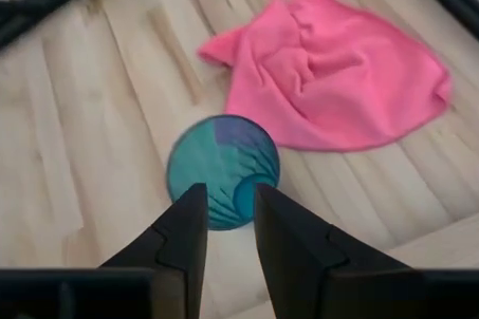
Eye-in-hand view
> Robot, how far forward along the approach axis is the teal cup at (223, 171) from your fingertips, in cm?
14.3 centimetres.
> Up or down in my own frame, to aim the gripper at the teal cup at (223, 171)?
Down.
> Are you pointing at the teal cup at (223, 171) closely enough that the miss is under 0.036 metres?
No.
